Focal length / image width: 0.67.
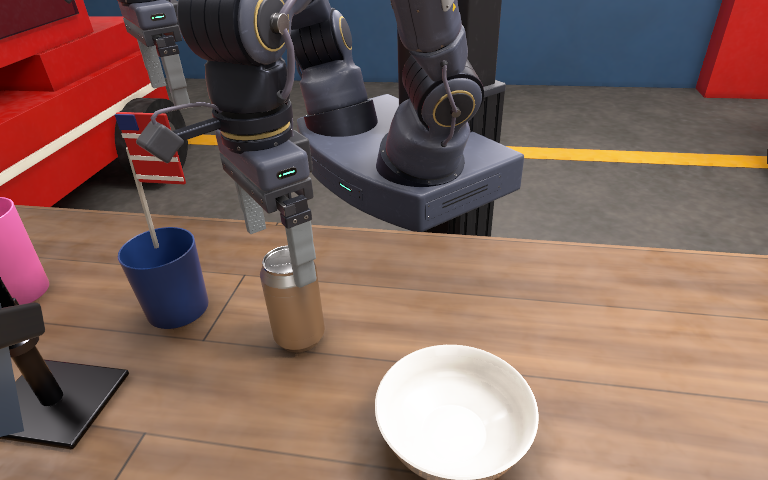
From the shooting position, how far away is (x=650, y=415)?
52.4 cm

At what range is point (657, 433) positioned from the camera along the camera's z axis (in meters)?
0.507

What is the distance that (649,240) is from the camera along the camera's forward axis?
2.268 metres

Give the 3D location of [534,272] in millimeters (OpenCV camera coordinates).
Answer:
(208, 45, 719)

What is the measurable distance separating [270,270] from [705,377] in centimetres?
48.2

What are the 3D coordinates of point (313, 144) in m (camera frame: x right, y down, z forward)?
(-0.146, -0.198, 1.077)

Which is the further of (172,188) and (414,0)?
(172,188)

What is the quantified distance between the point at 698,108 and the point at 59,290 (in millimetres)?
3885

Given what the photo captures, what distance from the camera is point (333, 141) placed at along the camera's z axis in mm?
1085

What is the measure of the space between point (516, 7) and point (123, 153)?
278.9cm

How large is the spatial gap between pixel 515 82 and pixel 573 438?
3862mm

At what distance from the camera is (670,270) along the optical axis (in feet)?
2.334

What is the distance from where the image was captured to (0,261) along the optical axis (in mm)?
655

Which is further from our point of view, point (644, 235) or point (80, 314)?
point (644, 235)

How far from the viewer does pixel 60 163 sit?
230.1 centimetres

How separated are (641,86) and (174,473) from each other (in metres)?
4.204

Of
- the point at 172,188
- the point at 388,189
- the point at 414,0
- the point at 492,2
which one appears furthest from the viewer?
the point at 172,188

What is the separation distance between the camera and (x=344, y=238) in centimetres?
80.5

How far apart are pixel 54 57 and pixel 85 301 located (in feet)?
6.885

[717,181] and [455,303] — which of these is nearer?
[455,303]

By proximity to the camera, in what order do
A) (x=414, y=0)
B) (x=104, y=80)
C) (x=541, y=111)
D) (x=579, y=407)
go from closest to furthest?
(x=579, y=407) → (x=414, y=0) → (x=104, y=80) → (x=541, y=111)

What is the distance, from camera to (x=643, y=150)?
299.6 centimetres

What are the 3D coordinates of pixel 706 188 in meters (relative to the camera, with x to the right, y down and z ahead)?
(1.624, -0.259, 2.616)
